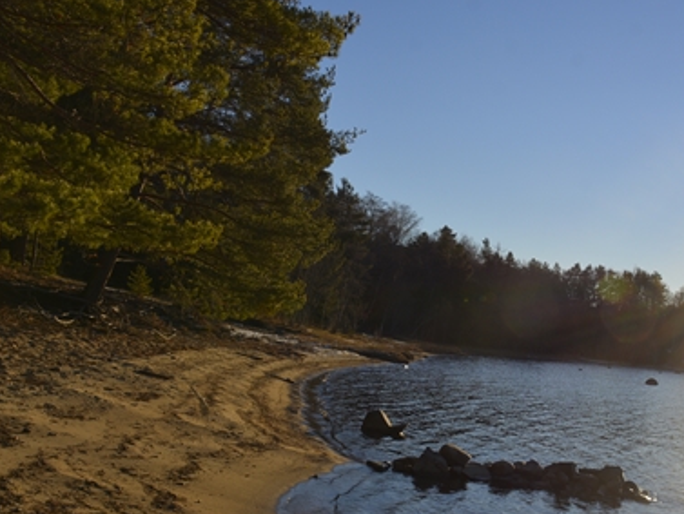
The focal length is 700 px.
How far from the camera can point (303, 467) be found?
14.1 m

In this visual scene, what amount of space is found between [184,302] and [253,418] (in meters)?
7.61

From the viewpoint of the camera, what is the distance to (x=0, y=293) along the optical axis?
22090 millimetres

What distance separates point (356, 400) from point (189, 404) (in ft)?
39.2

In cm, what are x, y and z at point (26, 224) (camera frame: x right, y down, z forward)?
(-533, -53, 1240)

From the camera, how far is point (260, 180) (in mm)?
23024

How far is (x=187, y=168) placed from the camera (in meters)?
19.2

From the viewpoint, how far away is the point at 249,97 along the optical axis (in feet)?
70.7

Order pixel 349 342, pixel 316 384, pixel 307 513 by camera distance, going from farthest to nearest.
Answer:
1. pixel 349 342
2. pixel 316 384
3. pixel 307 513

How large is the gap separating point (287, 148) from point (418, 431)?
33.6ft

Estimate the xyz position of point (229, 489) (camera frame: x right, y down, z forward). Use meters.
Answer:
(-1.79, 3.73, 11.14)

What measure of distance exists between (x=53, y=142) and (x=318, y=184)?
129 ft

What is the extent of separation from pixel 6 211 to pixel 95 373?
6234mm

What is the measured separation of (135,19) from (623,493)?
14212 mm

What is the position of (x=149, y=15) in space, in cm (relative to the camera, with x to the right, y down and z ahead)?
(-282, -356, 1084)

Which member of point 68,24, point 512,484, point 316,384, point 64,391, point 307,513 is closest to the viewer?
point 68,24

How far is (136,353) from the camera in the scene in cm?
2093

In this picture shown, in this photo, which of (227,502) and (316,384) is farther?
(316,384)

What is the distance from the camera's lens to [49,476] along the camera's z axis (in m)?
8.84

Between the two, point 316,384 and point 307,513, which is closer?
point 307,513

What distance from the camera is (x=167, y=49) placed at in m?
11.8

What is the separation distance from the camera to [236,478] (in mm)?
11918

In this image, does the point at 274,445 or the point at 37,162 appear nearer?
the point at 37,162
